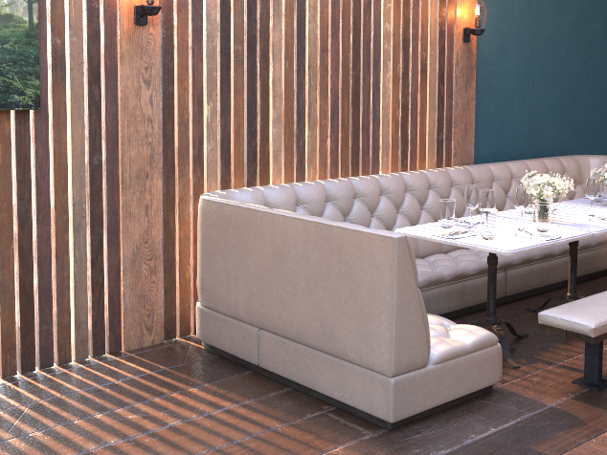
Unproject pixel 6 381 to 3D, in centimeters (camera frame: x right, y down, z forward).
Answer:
(-147, 76, 437)

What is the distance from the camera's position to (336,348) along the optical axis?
3.91 meters

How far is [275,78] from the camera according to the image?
5205 millimetres

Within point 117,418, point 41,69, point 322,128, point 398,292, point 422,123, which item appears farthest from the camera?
point 422,123

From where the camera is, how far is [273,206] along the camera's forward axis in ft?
16.6

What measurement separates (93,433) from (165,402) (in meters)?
0.42

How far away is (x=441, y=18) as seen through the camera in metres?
6.09

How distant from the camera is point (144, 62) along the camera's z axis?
4613mm

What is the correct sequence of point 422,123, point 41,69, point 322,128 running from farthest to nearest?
1. point 422,123
2. point 322,128
3. point 41,69

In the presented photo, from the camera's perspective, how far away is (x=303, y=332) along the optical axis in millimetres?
4083

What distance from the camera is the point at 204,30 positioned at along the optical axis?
486cm

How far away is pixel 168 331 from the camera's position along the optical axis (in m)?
4.98

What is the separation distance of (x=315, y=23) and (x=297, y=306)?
2096mm

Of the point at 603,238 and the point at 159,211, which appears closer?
the point at 159,211

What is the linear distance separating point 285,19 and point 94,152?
149 cm

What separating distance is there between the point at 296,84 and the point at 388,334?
7.21 feet

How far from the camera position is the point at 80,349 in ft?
15.3

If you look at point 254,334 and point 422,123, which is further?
point 422,123

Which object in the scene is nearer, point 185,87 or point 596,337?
point 596,337

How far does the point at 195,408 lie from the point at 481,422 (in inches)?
50.9

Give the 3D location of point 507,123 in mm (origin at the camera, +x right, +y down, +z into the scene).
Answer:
(1675, -848, 6829)

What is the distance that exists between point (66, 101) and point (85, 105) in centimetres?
12

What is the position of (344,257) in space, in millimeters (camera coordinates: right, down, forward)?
(183, 133, 3807)
